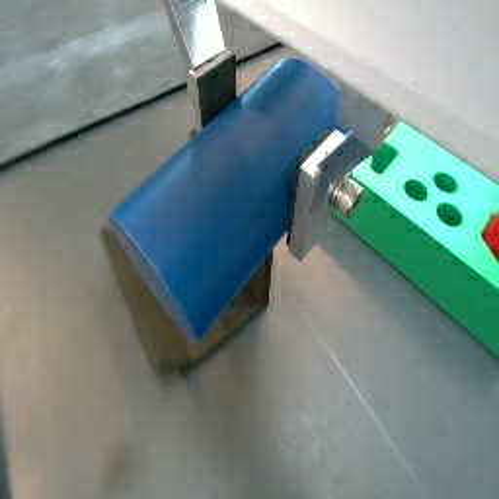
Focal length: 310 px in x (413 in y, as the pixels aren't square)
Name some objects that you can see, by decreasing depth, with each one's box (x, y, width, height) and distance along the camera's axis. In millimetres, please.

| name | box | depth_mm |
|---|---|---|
| green block with holes | [335, 123, 164, 232] | 269 |
| red plastic part | [483, 214, 16, 45] | 247 |

